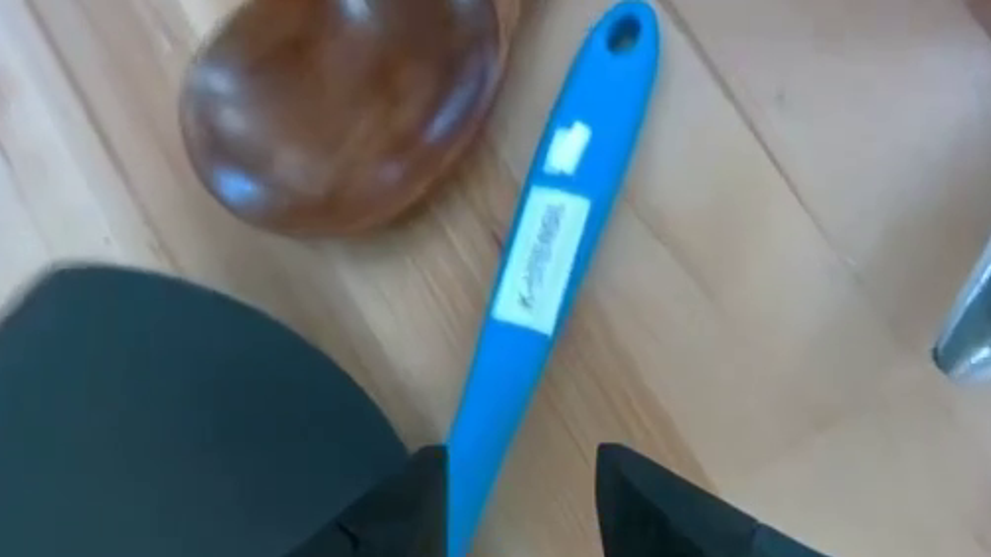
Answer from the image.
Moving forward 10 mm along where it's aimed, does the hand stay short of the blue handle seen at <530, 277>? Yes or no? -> Yes.
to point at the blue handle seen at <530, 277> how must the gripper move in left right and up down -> Right: 1 mm, up: 30 mm.
